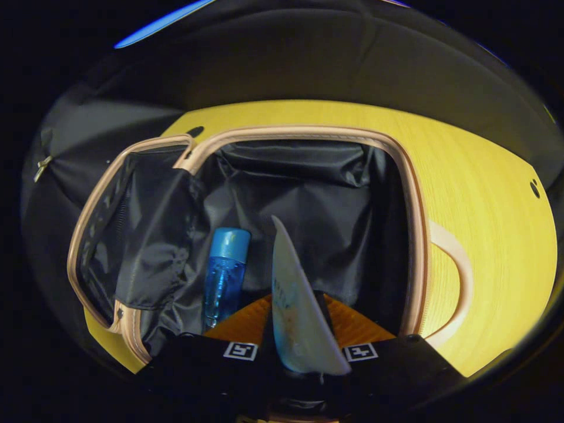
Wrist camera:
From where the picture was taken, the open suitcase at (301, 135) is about 0.181 metres away.
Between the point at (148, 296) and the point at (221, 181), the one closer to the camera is the point at (148, 296).
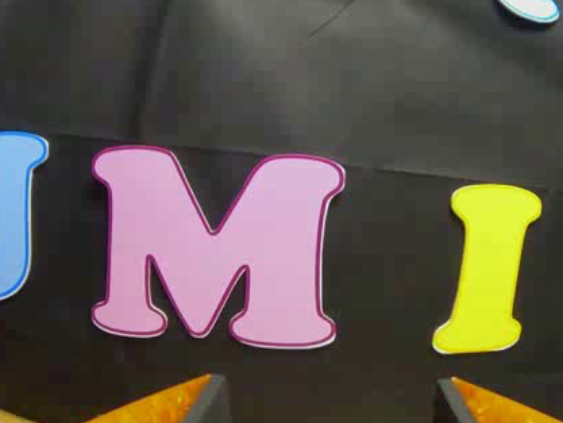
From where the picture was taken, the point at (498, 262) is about 0.592 metres away.
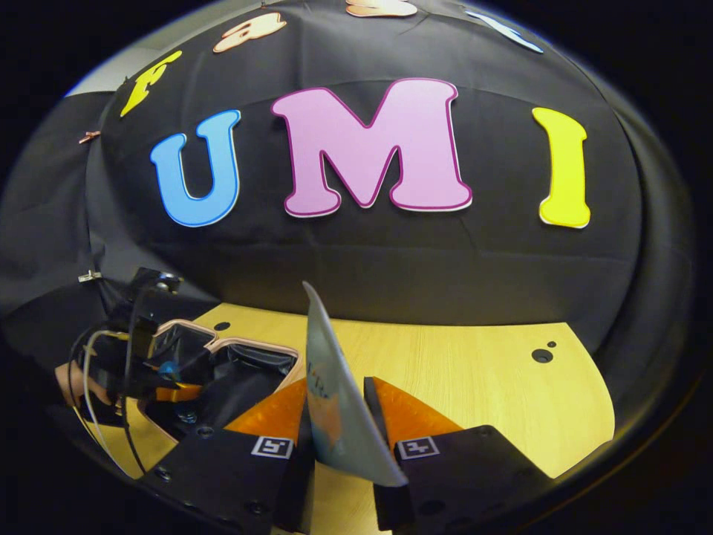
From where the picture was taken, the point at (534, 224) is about 0.372 metres away.
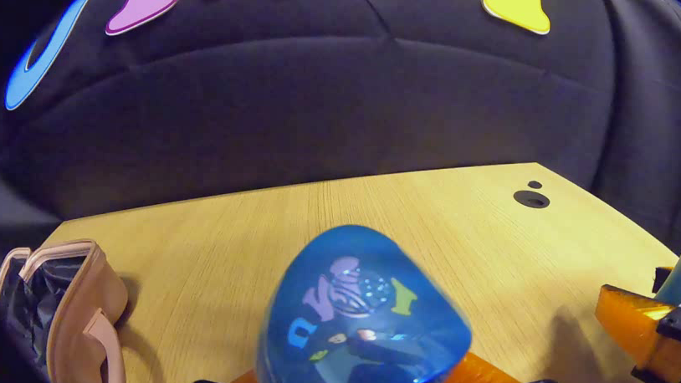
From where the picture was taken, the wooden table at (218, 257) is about 0.282 metres away.
